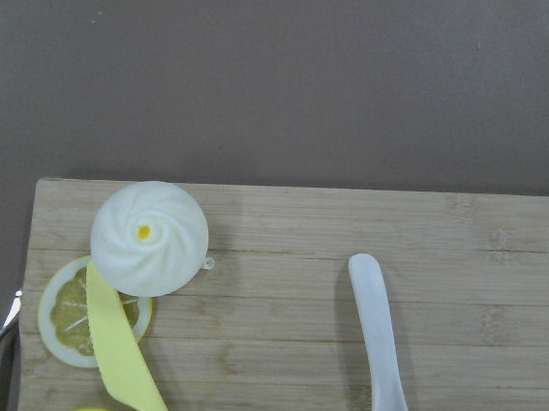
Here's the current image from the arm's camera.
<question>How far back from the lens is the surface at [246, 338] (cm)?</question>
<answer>24.6 centimeters</answer>
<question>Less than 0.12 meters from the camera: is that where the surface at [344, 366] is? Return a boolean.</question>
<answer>False</answer>
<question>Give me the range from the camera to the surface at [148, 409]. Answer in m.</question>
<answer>0.227 meters</answer>
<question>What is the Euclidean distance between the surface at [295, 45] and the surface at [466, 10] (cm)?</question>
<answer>12.0 centimeters</answer>
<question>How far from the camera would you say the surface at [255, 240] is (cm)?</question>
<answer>25.5 centimeters</answer>
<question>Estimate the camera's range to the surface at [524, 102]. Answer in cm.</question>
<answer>29.3 centimeters</answer>
